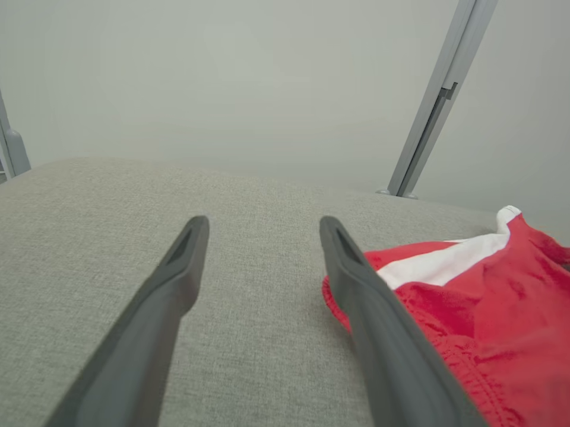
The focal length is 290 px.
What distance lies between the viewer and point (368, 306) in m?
0.072

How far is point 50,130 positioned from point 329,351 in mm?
863

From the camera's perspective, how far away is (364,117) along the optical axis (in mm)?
636

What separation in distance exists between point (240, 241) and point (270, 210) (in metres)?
0.068

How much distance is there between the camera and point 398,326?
0.066 meters

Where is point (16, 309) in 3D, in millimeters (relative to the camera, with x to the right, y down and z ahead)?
(-179, 65, 182)

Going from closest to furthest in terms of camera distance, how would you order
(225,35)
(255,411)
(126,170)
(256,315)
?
(255,411) < (256,315) < (126,170) < (225,35)

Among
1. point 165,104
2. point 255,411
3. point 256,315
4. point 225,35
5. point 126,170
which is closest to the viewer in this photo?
point 255,411

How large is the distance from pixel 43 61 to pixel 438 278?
0.864m

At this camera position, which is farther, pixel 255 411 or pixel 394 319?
pixel 255 411

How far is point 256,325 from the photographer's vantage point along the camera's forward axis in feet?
0.660

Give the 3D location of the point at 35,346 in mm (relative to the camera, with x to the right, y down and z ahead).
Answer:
(-150, 81, 165)

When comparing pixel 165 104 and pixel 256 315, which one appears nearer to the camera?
pixel 256 315

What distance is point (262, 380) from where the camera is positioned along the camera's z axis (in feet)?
0.566

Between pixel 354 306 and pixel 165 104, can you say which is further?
pixel 165 104

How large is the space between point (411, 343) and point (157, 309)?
0.057m

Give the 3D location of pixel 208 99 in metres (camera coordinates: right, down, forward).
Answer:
(-0.172, -0.255, 0.636)

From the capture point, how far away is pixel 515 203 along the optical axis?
726 mm

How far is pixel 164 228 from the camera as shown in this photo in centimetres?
27.3

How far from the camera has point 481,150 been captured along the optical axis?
66.3cm

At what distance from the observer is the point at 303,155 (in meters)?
0.692

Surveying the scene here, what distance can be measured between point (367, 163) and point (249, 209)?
1.481 ft

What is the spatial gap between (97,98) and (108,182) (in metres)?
0.450
